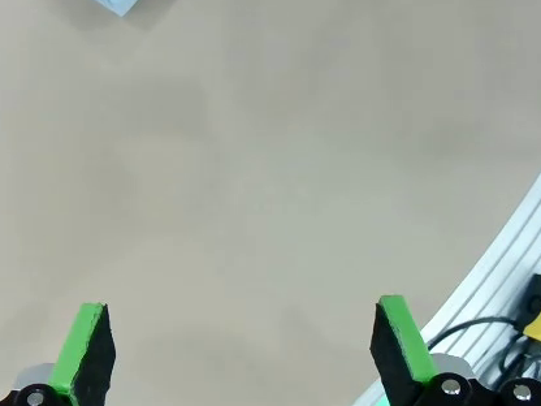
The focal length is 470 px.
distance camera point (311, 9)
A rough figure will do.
0.30 meters.
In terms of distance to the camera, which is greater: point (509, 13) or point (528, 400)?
Point (509, 13).
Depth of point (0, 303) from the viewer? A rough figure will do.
0.29 meters.
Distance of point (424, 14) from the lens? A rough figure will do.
0.32 meters.
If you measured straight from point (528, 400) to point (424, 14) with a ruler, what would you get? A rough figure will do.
0.30 meters.
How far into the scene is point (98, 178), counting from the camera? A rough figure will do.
0.29 meters.
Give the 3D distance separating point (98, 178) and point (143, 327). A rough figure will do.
0.11 meters.
